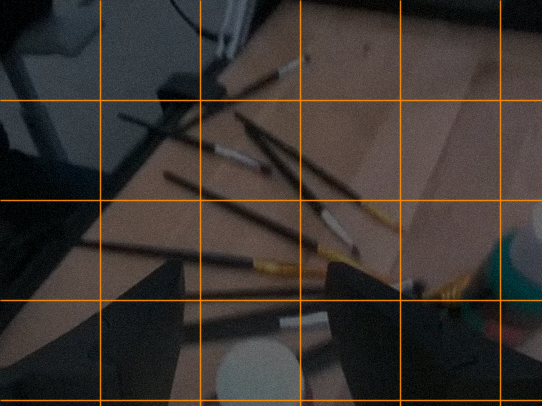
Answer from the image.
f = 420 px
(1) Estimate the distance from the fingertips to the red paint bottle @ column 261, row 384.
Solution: 31 mm
